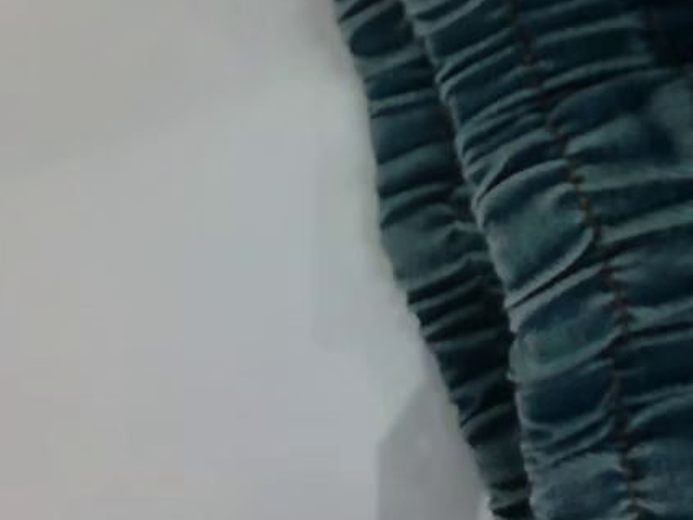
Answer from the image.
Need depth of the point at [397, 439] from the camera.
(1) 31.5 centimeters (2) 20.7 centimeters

2

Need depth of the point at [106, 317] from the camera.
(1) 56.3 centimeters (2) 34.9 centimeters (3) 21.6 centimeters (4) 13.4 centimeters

3

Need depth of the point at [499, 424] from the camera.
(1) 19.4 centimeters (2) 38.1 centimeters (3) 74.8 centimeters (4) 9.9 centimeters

1

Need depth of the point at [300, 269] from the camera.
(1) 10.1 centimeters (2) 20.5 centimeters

2

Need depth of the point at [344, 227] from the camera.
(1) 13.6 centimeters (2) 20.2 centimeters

2

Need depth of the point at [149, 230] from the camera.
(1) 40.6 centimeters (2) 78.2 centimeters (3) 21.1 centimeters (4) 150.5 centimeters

3

